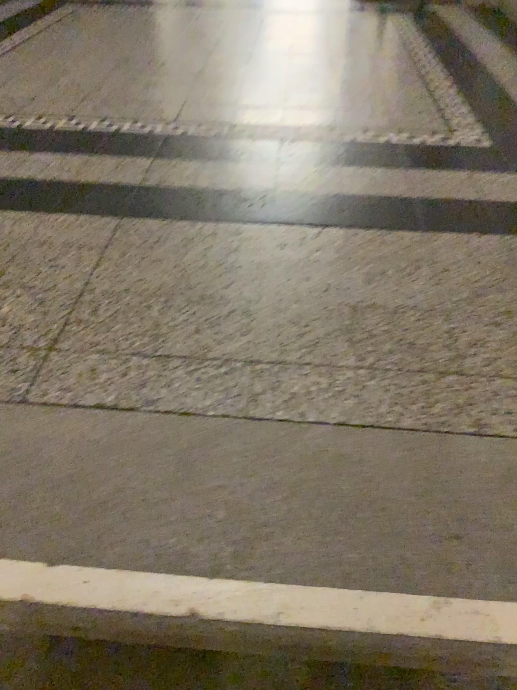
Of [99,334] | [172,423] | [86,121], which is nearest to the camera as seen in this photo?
[172,423]

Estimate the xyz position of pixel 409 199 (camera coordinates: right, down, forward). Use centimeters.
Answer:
(44, -40, 167)

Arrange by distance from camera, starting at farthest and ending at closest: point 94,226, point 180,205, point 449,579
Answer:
point 180,205, point 94,226, point 449,579

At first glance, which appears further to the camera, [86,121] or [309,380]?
[86,121]

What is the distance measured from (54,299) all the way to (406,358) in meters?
0.78

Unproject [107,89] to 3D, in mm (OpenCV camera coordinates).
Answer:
(-660, -1095, 2520)

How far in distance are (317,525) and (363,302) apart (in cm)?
59

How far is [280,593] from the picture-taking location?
736 mm

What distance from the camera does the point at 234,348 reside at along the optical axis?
1139 mm

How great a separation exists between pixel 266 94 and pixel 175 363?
69.5 inches

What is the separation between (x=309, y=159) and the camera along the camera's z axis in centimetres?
190

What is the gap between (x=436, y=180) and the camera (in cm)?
177

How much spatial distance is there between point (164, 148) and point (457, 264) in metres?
1.10

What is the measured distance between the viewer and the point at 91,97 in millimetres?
2432

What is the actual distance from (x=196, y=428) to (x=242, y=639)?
336 mm

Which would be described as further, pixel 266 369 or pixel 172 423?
pixel 266 369

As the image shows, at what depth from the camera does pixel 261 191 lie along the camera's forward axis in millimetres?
1695

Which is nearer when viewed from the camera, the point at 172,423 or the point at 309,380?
the point at 172,423

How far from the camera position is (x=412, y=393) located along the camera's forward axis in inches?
41.1

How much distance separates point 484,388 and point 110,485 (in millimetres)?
681

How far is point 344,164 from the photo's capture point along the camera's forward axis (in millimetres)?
1869

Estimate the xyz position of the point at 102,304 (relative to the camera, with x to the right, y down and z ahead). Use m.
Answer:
(-0.34, -0.07, 1.25)

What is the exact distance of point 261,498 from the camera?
87 centimetres
